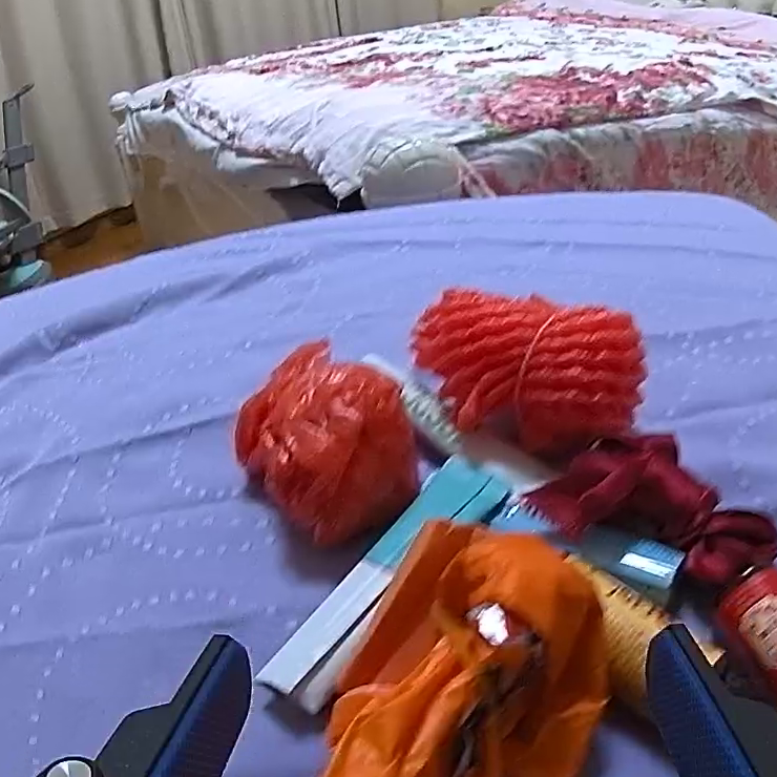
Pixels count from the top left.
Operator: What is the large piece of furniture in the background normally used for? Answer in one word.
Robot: Sleeping
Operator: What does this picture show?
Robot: A gripper hovers over a pile of colourful small items on a purple cloth-covered surface, with a floral-covered bed and pale curtains behind.
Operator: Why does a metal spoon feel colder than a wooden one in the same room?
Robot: Metal conducts heat away from your hand faster than wood does.
Operator: How far is the crumpled orange bag at [470, 719] to the orange-red bag ball at [329, 446]?
Robot: Approx. 9.3 centimeters.
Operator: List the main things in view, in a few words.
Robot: Crumpled orange bag, red bundles, dark red fabric, boxes, bed, curtains
Operator: Before I do anything, I need to know how wide the orange-red bag ball at [329, 446] is.
Robot: Approx. 5.3 centimeters.
